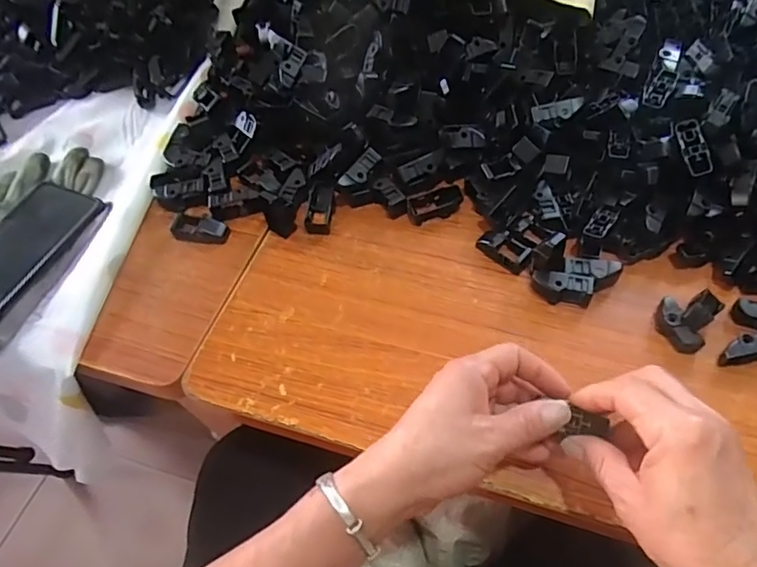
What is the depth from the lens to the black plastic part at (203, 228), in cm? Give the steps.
Edges: (170, 225), (230, 233)
Actual span parallel to the image plane ≈ 5.6 cm
Span in the image = √((230 − 170)² + (233 − 225)²) = 61 px
Focal length ≈ 540 px
Distance = focal length × actual span ÷ span in the image = 540 × 5.6 ÷ 61 = 49.6 cm
